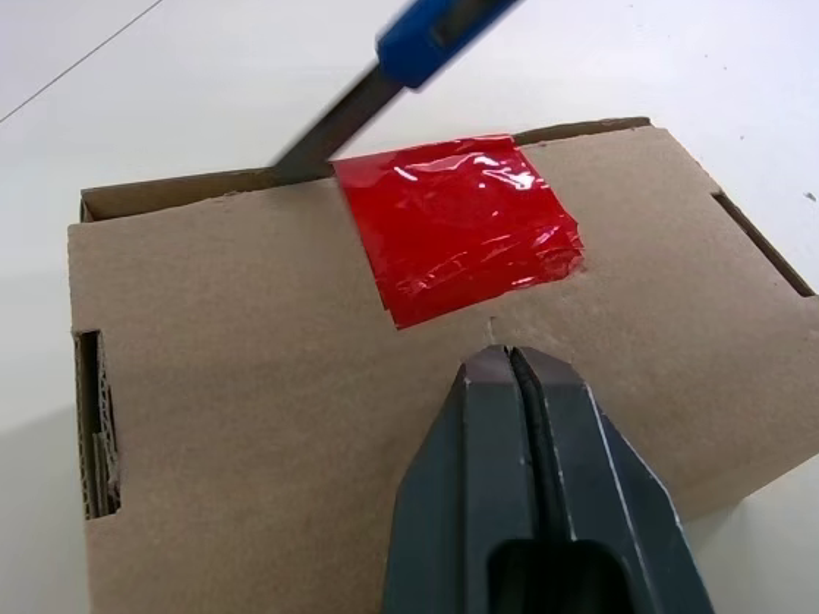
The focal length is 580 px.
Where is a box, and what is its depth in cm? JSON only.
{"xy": [258, 405], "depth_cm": 9.7}
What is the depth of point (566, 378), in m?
0.08
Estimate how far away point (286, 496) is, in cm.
8.9
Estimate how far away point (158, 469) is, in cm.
8.9
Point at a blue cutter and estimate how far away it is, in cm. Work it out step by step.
Location: (454, 12)
Edges: (378, 39), (419, 87)
Size in the image = sqrt((419 - 378)**2 + (87 - 39)**2) = 63 px
True size ~ 1.2 cm
Depth = focal length * true size / size in the image = 580 * 1.2 / 63 = 11.0 cm
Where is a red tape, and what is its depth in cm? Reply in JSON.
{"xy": [463, 226], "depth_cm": 12.5}
